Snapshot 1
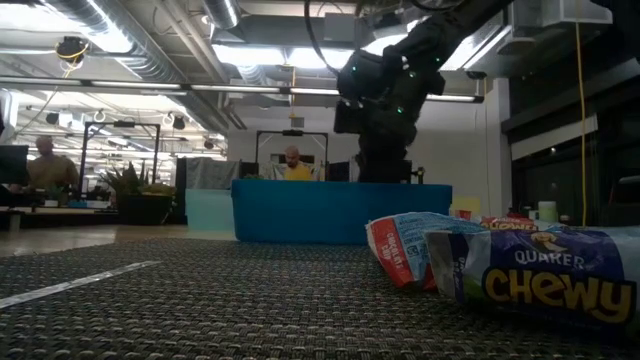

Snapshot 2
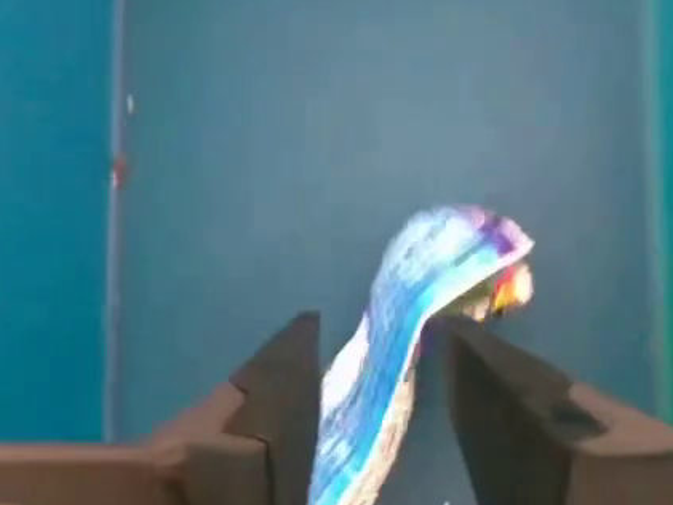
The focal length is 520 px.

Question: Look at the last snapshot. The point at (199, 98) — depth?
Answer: 16.8 centimetres

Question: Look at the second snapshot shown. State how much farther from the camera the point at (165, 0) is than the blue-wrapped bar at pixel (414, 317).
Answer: 5.4 centimetres

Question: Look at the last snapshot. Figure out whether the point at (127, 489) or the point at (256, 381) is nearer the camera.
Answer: the point at (127, 489)

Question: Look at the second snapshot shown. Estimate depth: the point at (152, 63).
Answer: 17.0 centimetres

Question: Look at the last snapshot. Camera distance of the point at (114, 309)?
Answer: 16.7 centimetres

